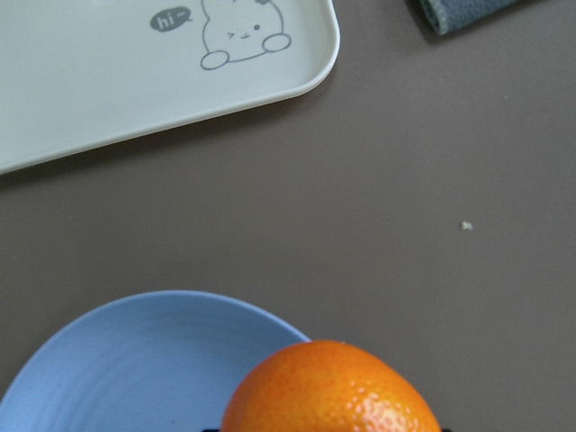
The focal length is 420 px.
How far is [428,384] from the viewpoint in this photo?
226 millimetres

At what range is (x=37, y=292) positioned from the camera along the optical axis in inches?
10.49

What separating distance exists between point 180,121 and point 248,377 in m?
0.172

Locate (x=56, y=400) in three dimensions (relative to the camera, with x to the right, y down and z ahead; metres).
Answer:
(-0.132, 0.106, 0.236)

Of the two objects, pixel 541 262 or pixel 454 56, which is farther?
pixel 454 56

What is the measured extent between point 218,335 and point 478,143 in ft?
0.605

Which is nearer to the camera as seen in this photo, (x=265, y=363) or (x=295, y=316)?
(x=265, y=363)

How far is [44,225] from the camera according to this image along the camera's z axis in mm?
272

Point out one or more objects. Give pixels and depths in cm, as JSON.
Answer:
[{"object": "orange", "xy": [334, 392], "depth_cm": 12.1}]

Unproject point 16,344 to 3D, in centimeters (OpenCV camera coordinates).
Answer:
(-17.4, 8.3, 26.4)

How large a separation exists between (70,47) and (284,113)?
159mm

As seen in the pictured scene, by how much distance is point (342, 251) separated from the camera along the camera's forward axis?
0.797 ft

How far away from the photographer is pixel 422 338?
0.755 ft

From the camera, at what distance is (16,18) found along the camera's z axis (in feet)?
0.970

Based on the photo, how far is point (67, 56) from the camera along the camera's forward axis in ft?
0.936

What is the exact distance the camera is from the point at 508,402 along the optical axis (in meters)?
0.220

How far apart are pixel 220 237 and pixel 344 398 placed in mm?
151
